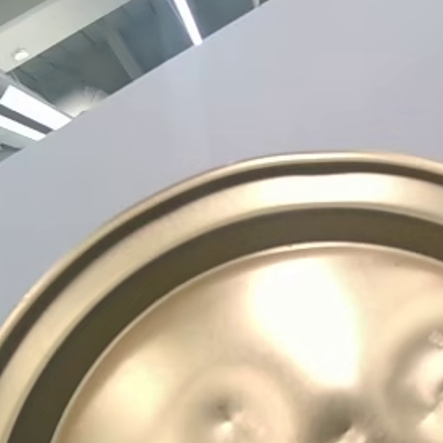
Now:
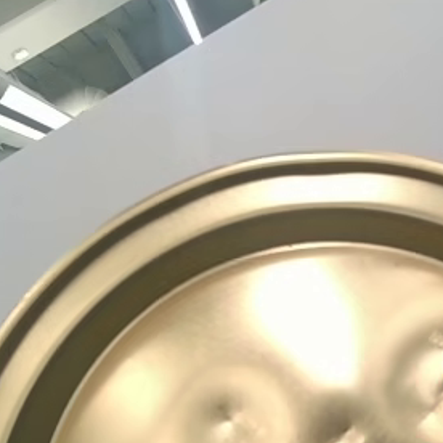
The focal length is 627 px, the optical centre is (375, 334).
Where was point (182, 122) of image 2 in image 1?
[182, 122]
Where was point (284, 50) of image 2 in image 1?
[285, 50]
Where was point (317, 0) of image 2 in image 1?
[317, 0]
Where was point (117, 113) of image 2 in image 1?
[117, 113]
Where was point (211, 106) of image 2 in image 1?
[211, 106]
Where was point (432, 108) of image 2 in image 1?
[433, 108]
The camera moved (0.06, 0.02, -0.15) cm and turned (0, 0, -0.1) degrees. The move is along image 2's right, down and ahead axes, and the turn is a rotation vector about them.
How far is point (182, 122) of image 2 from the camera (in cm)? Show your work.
In image 1: (182, 122)
Lens distortion: small
Without the rotation = (182, 122) rotated by (0, 0, 0.1) degrees = (182, 122)
Disparity in x = 182 - 182 = 0 px, too small to triangulate
Depth ≈ 33.2 cm
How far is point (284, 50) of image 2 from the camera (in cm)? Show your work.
In image 1: (285, 50)
Lens distortion: small
Without the rotation = (285, 50) rotated by (0, 0, 0.1) degrees = (285, 50)
Disparity in x = 285 - 284 = 1 px, too small to triangulate
Depth ≈ 33.8 cm
